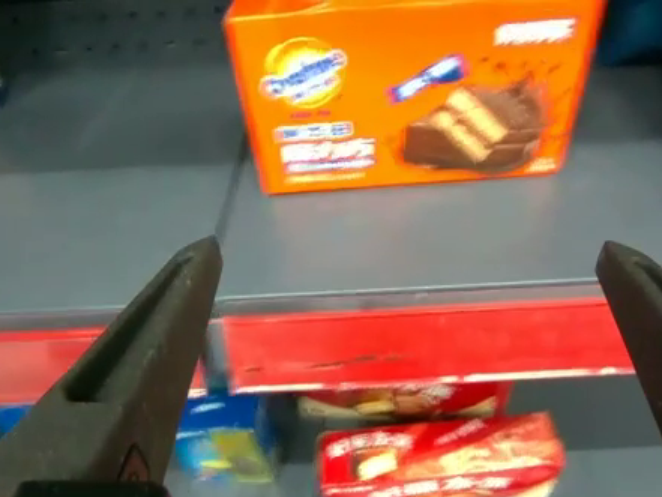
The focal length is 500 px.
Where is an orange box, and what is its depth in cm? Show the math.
Pixel: (404, 90)
Opposite edges: (240, 96), (580, 96)
Span in the image = 580 − 240 = 340 px
Actual span ≈ 19.0 cm
Depth = focal length × actual span ÷ span in the image = 500 × 19.0 ÷ 340 = 27.9 cm
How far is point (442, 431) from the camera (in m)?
0.51
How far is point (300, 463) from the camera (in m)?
0.59
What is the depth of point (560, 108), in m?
0.29
